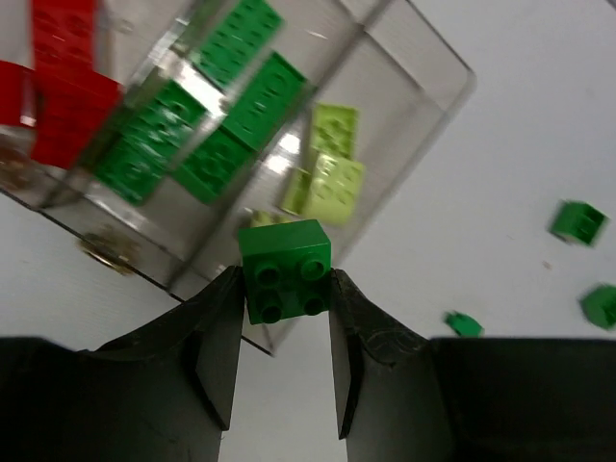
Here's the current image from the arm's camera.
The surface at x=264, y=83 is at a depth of 0.260 m.
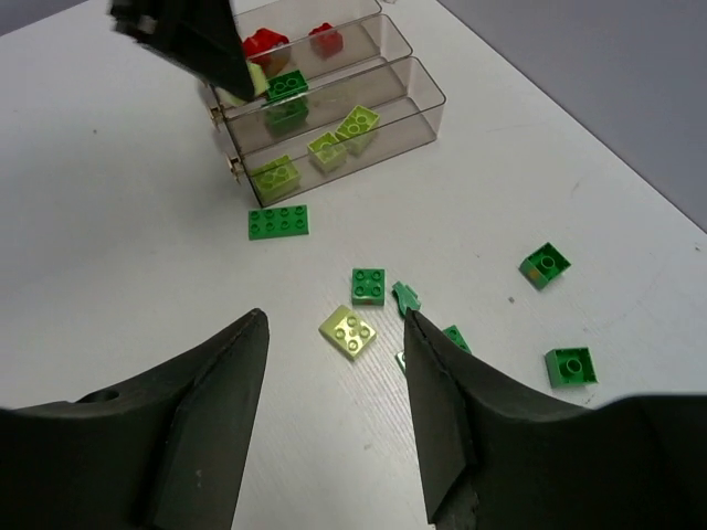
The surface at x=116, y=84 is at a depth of 0.568 m.
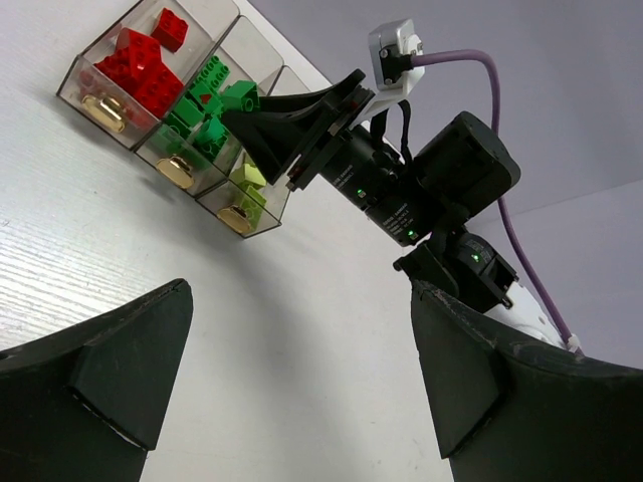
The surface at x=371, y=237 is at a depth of 0.684 m.
